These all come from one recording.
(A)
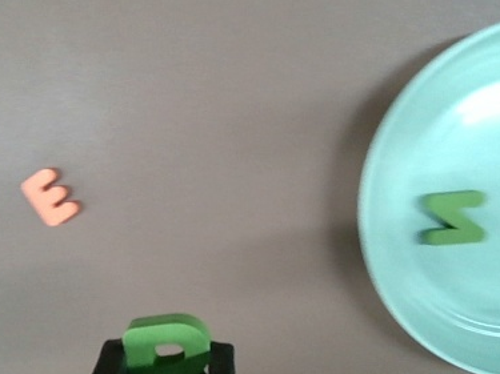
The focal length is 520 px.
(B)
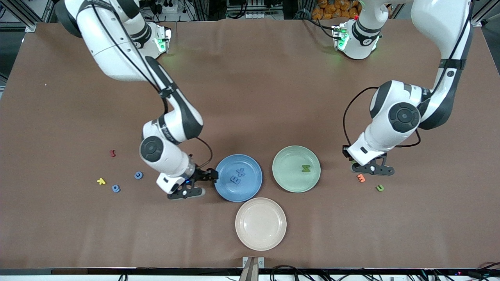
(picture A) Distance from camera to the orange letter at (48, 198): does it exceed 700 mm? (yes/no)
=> no
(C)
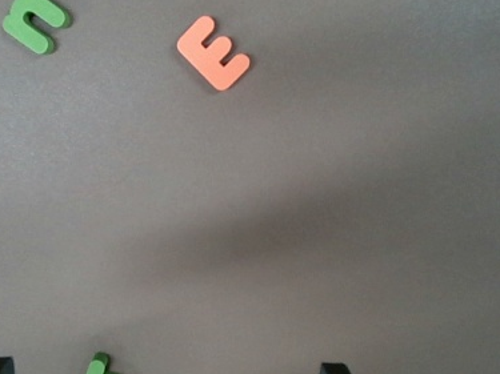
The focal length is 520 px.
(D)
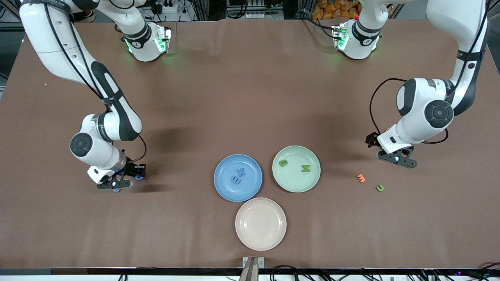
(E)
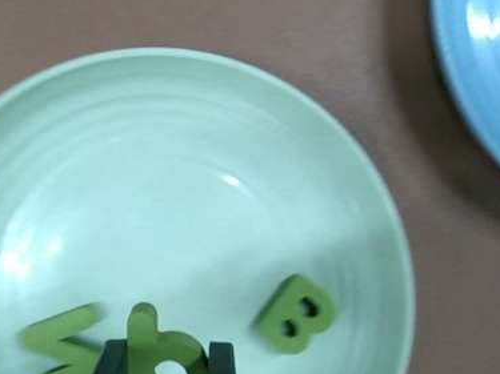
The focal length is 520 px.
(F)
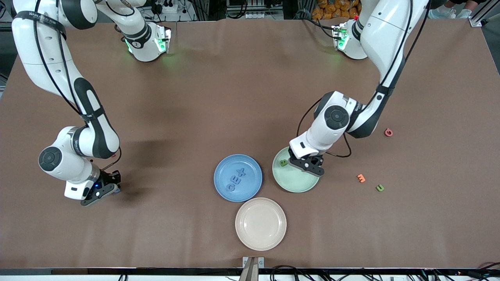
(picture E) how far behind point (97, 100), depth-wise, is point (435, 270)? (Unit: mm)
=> roughly 39 mm
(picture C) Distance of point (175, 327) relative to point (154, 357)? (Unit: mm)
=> roughly 21 mm
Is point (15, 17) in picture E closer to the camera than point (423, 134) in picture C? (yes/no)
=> yes
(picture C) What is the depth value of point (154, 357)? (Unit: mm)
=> roughly 271 mm
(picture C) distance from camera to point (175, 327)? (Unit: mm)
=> roughly 268 mm
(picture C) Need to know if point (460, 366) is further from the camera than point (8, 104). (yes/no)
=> yes
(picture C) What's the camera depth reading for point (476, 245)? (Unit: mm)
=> roughly 267 mm
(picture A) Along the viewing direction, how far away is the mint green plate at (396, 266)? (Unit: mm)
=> roughly 300 mm
